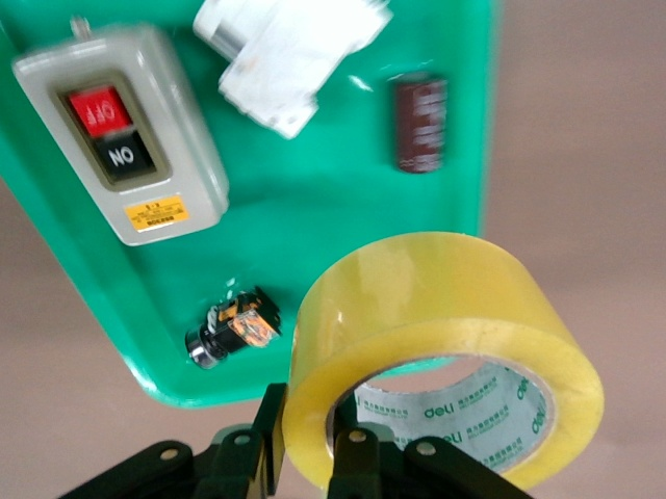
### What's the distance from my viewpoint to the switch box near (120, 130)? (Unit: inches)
7.2in

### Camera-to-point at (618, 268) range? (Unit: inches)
12.8in

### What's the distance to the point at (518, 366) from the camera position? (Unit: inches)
4.8in

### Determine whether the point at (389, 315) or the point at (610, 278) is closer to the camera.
the point at (389, 315)

